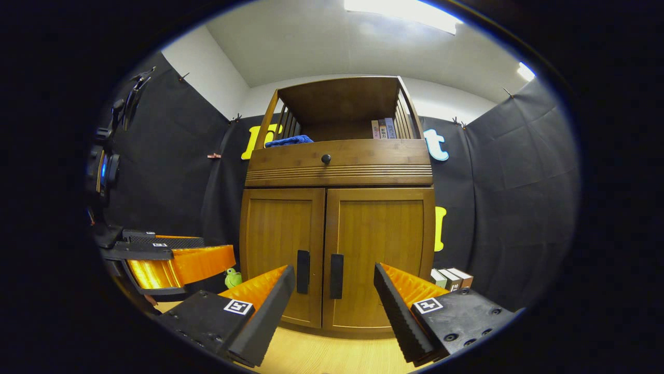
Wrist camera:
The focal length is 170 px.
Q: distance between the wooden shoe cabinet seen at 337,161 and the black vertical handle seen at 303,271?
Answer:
0.338 meters
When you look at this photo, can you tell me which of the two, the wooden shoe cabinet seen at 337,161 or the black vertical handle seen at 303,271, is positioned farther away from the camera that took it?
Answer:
the wooden shoe cabinet
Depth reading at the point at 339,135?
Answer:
0.906 meters
